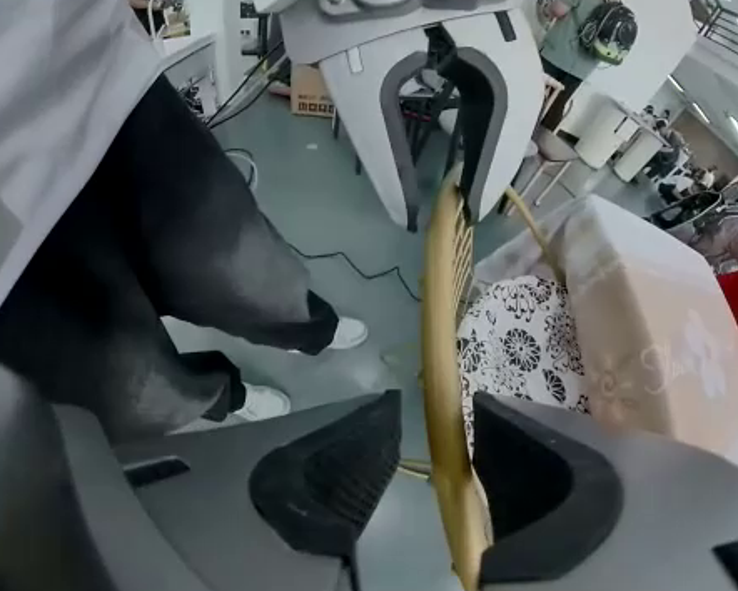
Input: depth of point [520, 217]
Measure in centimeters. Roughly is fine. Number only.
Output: 124
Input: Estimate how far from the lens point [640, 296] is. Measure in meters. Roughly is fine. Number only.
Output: 0.22
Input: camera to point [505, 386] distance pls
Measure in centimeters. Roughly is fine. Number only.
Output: 35
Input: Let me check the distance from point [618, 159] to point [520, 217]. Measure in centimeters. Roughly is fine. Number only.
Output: 251
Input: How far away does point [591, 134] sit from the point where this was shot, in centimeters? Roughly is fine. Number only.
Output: 164
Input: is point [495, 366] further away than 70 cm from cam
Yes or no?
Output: no
